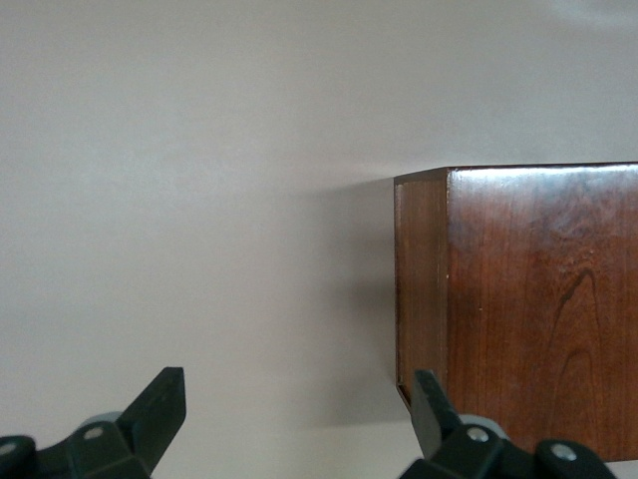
Pixel [67, 208] lies at roughly 23 inches from the camera.
Depth comparison of pixel [426, 260] and pixel [344, 294]: the farther is pixel [344, 294].
Depth comparison of pixel [159, 202] and pixel [516, 297]: the farther is pixel [159, 202].
Relative to the camera, pixel [336, 274] sits at a depth of 24 inches.
The distance separating pixel [159, 202] and pixel [336, 274] is roughly 12 inches.
In this image, the depth of pixel [2, 154] is roughly 22 inches.
distance from pixel [426, 260] to pixel [67, 208] is roughly 21 inches
